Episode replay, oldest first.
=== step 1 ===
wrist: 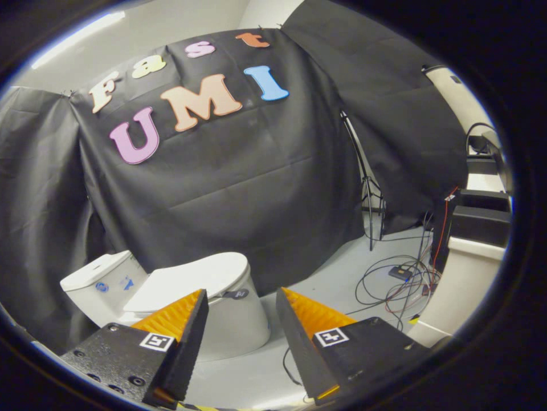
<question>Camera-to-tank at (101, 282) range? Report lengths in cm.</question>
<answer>Somewhere near 26.2 cm.</answer>
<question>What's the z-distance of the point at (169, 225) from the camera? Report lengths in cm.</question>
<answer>Looks like 77.2 cm.</answer>
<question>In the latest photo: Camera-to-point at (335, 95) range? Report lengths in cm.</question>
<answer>It's about 79.6 cm away.</answer>
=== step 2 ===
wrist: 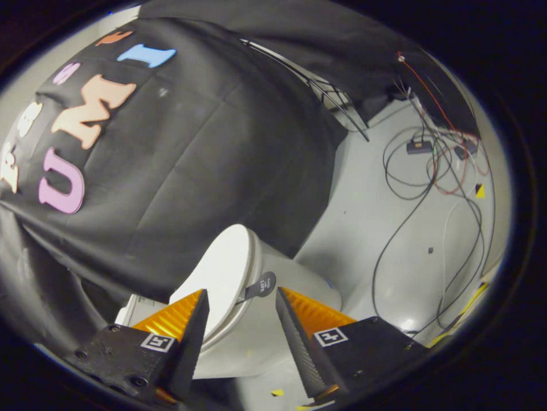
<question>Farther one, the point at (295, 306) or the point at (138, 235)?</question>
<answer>I think the point at (138, 235).</answer>
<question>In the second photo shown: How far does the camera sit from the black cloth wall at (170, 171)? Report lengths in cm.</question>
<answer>Somewhere near 55.5 cm.</answer>
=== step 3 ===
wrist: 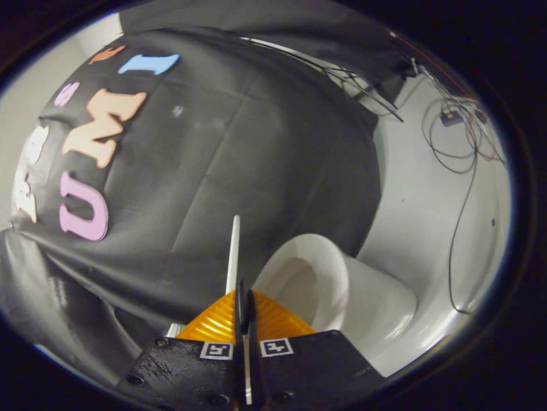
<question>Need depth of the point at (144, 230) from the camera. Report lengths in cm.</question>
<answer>Approximately 51.3 cm.</answer>
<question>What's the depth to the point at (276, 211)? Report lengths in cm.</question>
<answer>I'd say 54.6 cm.</answer>
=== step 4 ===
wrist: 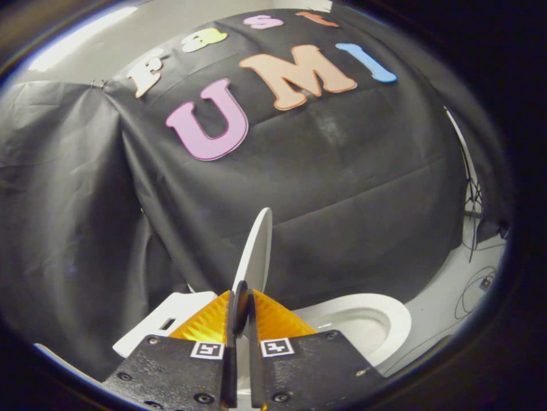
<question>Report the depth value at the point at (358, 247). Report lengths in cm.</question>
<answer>It's 54.8 cm away.</answer>
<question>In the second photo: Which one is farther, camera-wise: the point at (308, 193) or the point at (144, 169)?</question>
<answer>The point at (308, 193) is more distant.</answer>
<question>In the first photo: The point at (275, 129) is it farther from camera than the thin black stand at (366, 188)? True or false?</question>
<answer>false</answer>
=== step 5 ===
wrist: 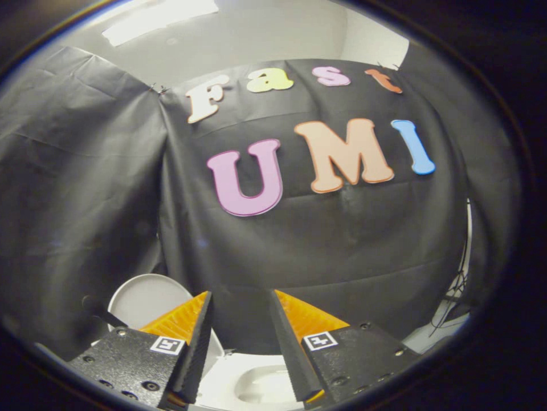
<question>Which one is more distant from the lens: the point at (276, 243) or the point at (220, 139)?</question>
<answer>The point at (220, 139) is further.</answer>
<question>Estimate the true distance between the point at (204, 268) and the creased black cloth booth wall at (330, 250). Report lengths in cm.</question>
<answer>Best guess: 47.4 cm.</answer>
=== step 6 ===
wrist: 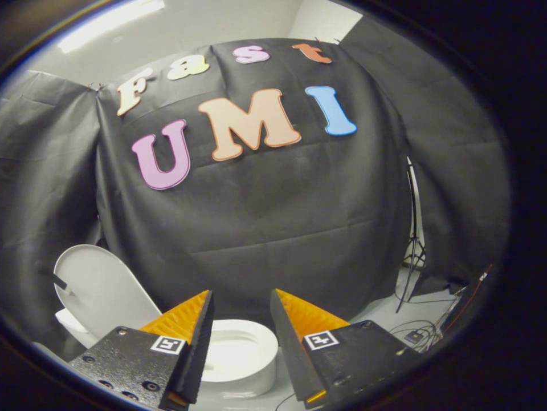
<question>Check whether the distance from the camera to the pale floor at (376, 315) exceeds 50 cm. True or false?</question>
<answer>true</answer>
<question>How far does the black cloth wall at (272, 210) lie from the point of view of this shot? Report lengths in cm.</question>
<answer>Somewhere near 65.7 cm.</answer>
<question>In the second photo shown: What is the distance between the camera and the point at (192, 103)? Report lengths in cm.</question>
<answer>It's roughly 50.6 cm from the lens.</answer>
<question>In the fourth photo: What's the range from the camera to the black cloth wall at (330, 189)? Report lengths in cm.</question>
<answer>Roughly 54.6 cm from the viewpoint.</answer>
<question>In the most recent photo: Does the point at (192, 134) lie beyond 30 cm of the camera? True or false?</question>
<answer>true</answer>
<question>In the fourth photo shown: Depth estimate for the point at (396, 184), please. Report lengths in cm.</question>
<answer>Its depth is about 50.4 cm.</answer>
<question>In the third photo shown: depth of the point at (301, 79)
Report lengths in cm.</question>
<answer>I'd say 47.6 cm.</answer>
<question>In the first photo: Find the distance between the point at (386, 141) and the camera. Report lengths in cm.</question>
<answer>70.0 cm.</answer>
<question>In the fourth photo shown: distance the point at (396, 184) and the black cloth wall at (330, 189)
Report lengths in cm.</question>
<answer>Best guess: 24.3 cm.</answer>
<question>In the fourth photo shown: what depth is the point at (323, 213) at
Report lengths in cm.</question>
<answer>55.6 cm from the camera.</answer>
